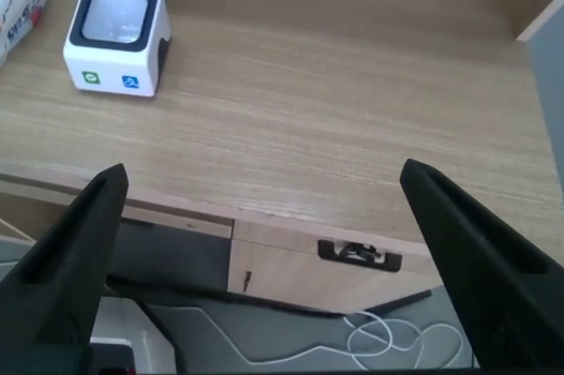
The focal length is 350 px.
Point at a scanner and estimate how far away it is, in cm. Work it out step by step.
Position in the image: (116, 43)
Edge pixels: (66, 39), (168, 50)
Size in pixels = sqrt((168 - 66)^2 + (50 - 39)^2) = 103 px
Real size: about 11.4 cm
Distance = focal length * real size / size in pixels = 350 * 11.4 / 103 = 38.7 cm
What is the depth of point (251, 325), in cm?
114.0
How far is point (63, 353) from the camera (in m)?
0.062
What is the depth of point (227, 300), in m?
1.163
